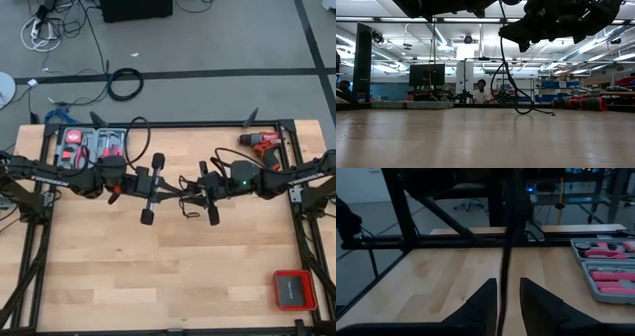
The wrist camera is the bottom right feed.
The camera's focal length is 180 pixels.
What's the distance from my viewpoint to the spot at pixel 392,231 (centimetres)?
295.5 cm
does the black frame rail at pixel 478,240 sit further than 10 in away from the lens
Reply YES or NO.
YES
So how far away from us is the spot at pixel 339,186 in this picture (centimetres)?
410.0 cm
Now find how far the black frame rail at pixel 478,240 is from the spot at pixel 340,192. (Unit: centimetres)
492.6 cm
